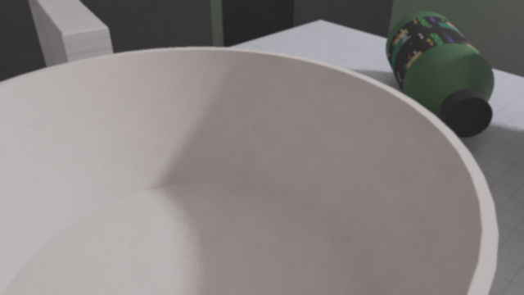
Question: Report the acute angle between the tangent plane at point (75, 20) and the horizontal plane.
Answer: 0 degrees

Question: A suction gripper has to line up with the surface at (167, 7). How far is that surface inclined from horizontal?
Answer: 90 degrees

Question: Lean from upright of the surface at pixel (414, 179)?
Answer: 13 degrees

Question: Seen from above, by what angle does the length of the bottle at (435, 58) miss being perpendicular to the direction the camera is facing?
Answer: 86 degrees

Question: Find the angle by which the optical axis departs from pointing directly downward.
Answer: 58 degrees

